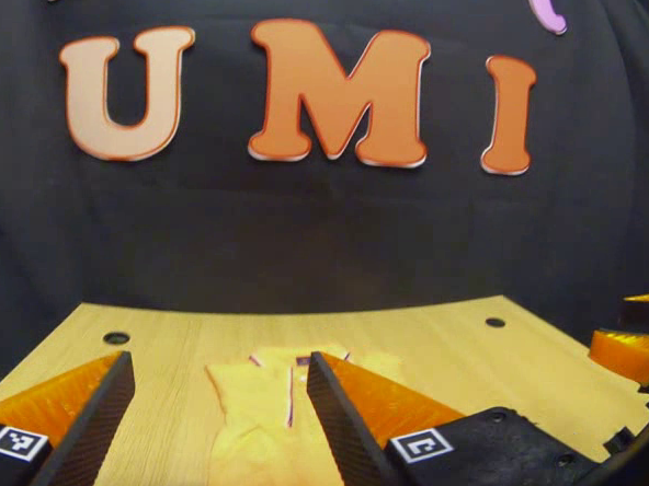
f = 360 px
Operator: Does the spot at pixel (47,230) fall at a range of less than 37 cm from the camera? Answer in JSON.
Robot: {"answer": false}
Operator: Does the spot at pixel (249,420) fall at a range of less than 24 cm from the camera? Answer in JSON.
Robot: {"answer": false}
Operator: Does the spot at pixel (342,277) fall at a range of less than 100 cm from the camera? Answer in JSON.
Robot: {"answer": true}
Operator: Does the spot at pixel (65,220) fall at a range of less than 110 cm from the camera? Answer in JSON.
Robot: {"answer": true}
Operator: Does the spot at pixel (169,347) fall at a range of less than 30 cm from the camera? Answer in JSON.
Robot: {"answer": false}
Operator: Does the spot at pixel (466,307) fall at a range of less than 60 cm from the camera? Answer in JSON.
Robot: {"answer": false}
